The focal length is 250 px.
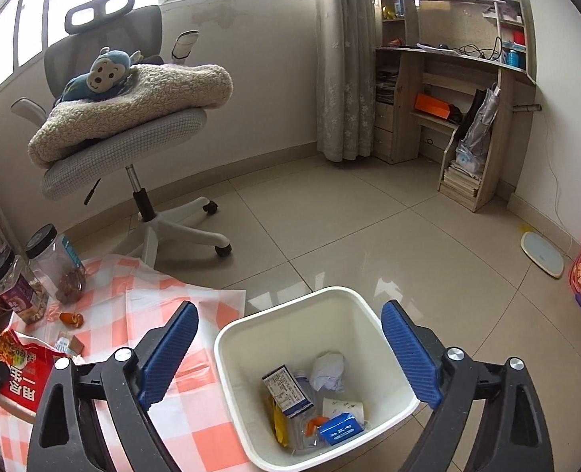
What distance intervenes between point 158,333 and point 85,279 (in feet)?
1.750

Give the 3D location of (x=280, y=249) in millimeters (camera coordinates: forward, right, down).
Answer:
(856, -33, 47)

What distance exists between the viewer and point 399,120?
47.67 inches

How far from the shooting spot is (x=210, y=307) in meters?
0.395

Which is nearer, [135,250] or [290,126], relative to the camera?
[135,250]

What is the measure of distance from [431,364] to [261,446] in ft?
0.975

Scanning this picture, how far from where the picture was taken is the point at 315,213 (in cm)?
100.8

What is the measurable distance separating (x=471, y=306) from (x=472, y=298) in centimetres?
3.3

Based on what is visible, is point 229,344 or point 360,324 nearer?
point 229,344

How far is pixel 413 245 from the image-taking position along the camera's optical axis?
81.3 centimetres

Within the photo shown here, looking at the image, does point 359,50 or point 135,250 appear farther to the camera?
point 359,50

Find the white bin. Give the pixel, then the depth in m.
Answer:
(227, 336), 0.324 m

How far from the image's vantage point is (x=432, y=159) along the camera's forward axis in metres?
1.422

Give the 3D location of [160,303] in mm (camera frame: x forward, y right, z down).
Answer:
(368, -223, 115)

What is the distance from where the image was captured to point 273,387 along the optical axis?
1.387 feet

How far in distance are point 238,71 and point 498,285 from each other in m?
1.490

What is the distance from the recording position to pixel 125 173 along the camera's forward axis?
3.468 feet

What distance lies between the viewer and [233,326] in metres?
0.329
